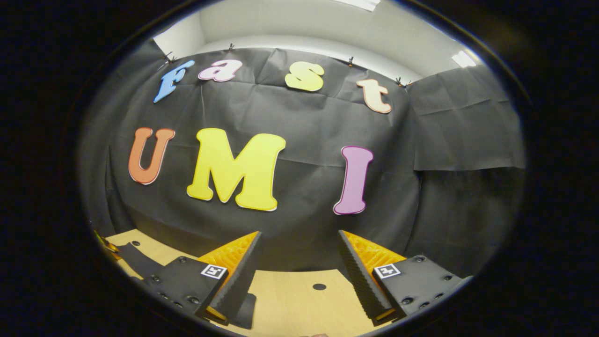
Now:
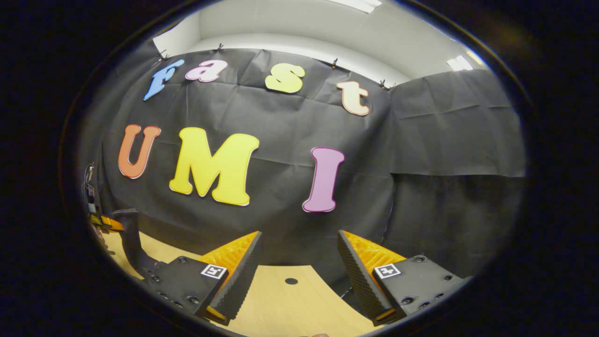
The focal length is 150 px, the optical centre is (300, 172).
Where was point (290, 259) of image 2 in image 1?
[319, 264]
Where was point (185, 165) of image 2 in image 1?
[204, 169]
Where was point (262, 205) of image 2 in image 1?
[291, 209]
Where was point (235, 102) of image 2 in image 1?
[255, 101]
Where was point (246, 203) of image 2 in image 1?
[273, 208]
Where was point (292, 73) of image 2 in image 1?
[311, 71]
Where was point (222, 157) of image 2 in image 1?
[246, 158]
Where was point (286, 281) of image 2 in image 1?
[314, 286]
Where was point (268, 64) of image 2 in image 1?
[285, 62]
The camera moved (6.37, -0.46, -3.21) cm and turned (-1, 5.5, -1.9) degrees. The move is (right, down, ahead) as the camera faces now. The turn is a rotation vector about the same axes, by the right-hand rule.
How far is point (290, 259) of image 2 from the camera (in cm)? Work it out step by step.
In image 1: (319, 264)
Lens distortion: too large to triangulate
Estimated depth ≈ 65.3 cm
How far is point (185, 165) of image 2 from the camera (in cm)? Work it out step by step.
In image 1: (204, 169)
Lens distortion: too large to triangulate
Estimated depth ≈ 51.0 cm
